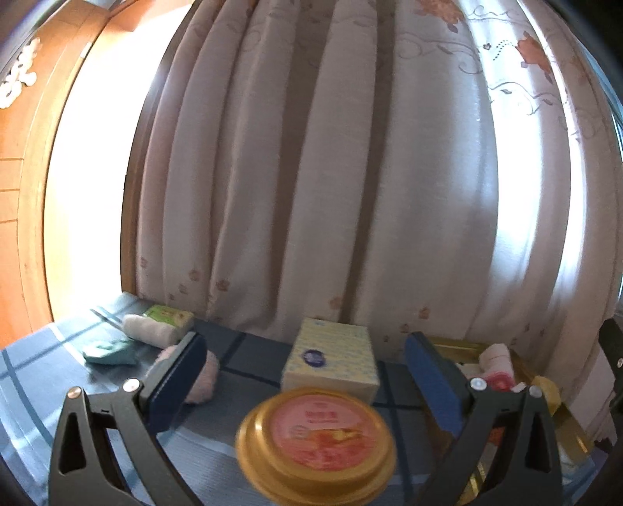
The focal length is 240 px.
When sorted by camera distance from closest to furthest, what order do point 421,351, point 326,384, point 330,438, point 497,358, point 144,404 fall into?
point 144,404, point 421,351, point 330,438, point 326,384, point 497,358

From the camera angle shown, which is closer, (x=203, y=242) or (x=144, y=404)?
(x=144, y=404)

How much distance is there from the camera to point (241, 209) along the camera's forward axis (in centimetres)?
28.5

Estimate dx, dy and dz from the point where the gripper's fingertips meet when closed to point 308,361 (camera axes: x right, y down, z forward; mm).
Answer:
(3, 60, 93)

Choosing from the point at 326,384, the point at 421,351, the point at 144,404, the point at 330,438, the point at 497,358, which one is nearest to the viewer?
the point at 144,404

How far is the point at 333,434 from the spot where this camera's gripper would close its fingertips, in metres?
0.086

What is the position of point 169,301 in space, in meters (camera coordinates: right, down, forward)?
(-0.232, 0.061, 0.358)

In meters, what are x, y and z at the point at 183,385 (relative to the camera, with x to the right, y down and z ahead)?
(-0.048, 0.048, 0.077)

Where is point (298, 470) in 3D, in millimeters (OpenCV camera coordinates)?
(-4, 121, 102)

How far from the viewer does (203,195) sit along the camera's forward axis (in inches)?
12.23

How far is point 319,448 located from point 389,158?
12.38 inches

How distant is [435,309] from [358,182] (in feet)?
0.689

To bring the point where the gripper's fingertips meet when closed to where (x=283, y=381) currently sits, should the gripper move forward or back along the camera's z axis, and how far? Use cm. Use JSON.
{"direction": "forward", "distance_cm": 8.0}

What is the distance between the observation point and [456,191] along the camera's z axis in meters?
0.257

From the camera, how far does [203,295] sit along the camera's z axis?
35.0cm

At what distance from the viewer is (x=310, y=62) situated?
0.807 feet

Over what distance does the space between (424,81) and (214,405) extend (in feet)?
1.548

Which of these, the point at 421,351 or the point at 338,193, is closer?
the point at 421,351

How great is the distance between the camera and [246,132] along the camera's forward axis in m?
0.254

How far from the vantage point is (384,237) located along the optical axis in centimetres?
29.5

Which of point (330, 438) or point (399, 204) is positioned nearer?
point (330, 438)

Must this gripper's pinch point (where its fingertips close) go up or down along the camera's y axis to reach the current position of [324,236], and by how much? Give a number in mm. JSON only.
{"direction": "up", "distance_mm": 72}

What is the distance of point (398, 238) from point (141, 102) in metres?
0.632

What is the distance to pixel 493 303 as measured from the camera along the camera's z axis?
0.293 metres

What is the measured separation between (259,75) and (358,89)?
0.129 m

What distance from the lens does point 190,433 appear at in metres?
0.153

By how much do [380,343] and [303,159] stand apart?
28.5 centimetres
